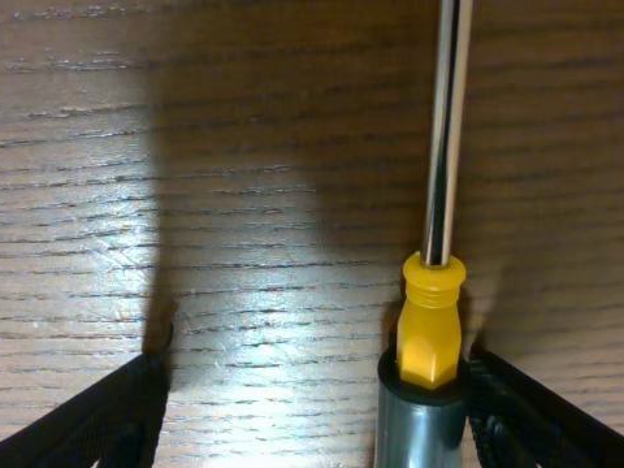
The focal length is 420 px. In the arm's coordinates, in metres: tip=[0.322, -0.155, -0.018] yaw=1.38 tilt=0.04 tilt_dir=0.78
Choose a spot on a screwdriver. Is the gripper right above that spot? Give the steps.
Screwdriver: at (421, 421)
Where the gripper would land: (311, 378)
Gap right in the image ≈ 0.020 m
Gap up in the image ≈ 0.007 m, after correcting for the viewing angle (in raw pixels, the point is below the landing spot)
Image right, in the arm's axes = (cos(yaw), sin(yaw)) = (cos(1.38), sin(1.38)) = (0.190, 0.982)
Image up, in the arm's axes = (-sin(yaw), cos(yaw)) = (-0.982, 0.190)
Move = gap right × image right + gap up × image up = 0.020 × (0.190, 0.982) + 0.007 × (-0.982, 0.190) = (-0.003, 0.021) m
Target = tip + move = (0.322, -0.155) + (-0.003, 0.021) = (0.319, -0.134) m
Length of the move = √((-0.003)² + 0.021²) = 0.021 m
Lined up (within 0.02 m)? 0.021 ≥ 0.02, so no
